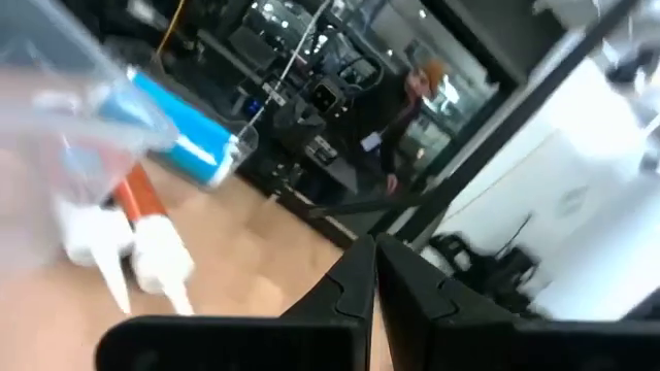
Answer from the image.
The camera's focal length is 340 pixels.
[request] What's the z-distance of the spot at pixel x=554, y=174 from the camera in metres?
[reply] around 2.36 metres
[request] Distance from camera to the spot at pixel x=594, y=130 minus distance to the spot at pixel x=188, y=340: what is it in metres?
[reply] around 2.23 metres
[request] Which one is more distant from the lens: the spot at pixel x=207, y=303 or the spot at pixel x=608, y=149?
[reply] the spot at pixel x=608, y=149
[request] What is the depth value of the spot at pixel x=628, y=245 in metres?
[reply] around 2.11 metres
[request] For this image, determine the depth of the spot at pixel x=292, y=178. In metres, please.
[reply] around 0.78 metres
